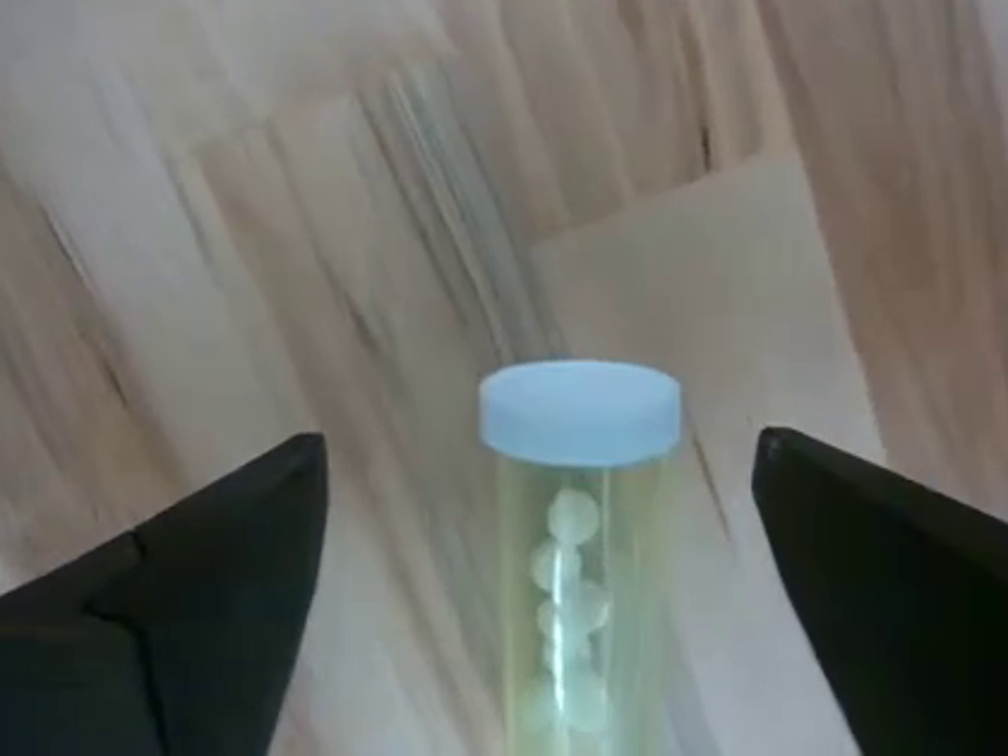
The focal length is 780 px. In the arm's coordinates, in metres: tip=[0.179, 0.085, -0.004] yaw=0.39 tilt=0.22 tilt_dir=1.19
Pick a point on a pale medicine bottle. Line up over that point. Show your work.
Pale medicine bottle: at (582, 577)
Going straight down, the gripper lands at: (536, 458)
Gap right in the picture ≈ 0.009 m
Gap up in the picture ≈ -0.023 m
Picture right, in the arm's axes = (cos(yaw), sin(yaw)) = (cos(0.39), sin(0.39)) = (0.925, 0.380)
Picture up, in the arm's axes = (-sin(yaw), cos(yaw)) = (-0.380, 0.925)
Move = gap right * picture right + gap up * picture up = 0.009 * (0.925, 0.380) + (-0.023) * (-0.380, 0.925) = (0.017, -0.018) m
Goal = tip + move = (0.179, 0.085) + (0.017, -0.018) = (0.196, 0.067) m
Length of the move = sqrt(0.017^2 + (-0.018)^2) = 0.025 m
Lined up already (within 0.02 m)? 0.025 >= 0.02, so no
